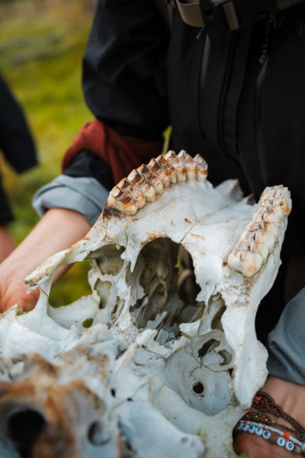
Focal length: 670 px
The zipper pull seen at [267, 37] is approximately 0.6 centimeters in width.
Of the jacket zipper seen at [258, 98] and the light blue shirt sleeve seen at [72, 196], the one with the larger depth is the light blue shirt sleeve.
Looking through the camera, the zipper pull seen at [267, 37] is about 76.7 centimeters away.
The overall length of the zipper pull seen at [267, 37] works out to 6.2 centimeters.
